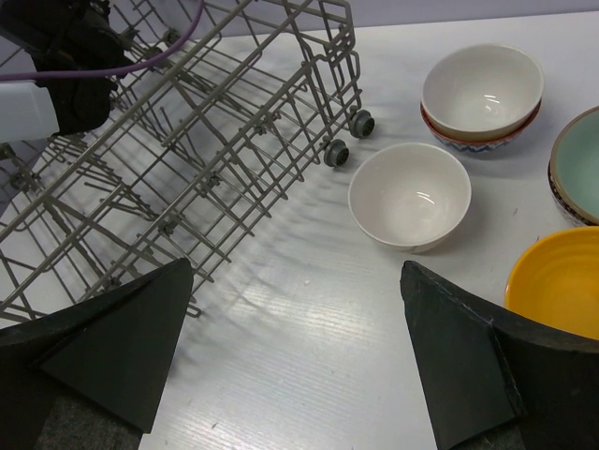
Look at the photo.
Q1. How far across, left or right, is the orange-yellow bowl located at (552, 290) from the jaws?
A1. right 20.2 cm

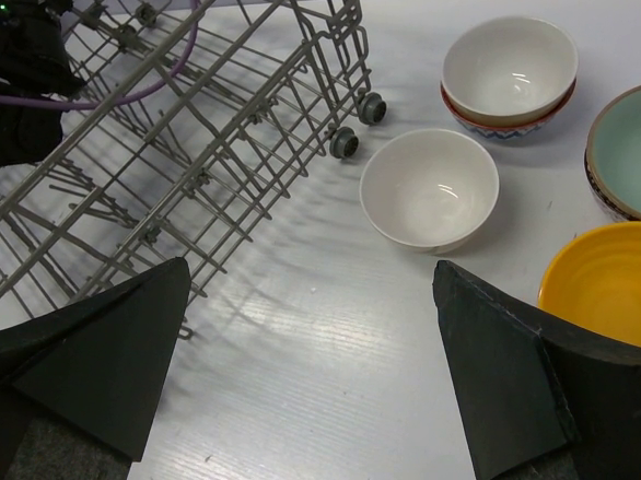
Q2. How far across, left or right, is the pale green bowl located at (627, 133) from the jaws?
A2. right 24.5 cm

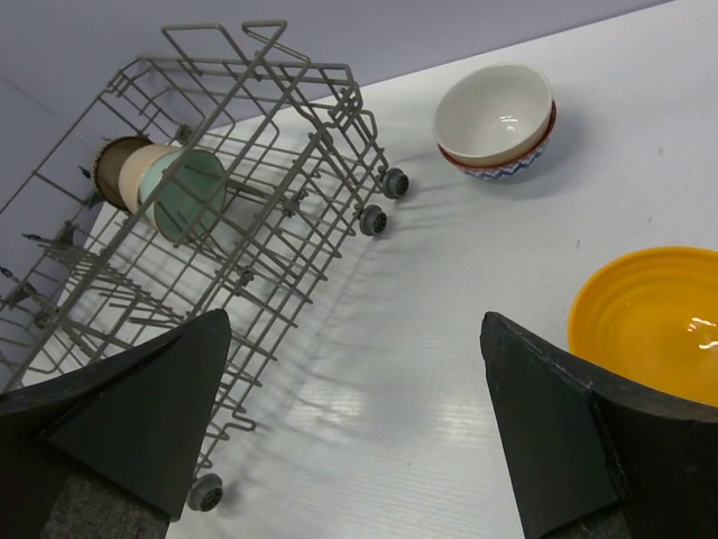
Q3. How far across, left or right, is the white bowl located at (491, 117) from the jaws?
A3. right 13.7 cm

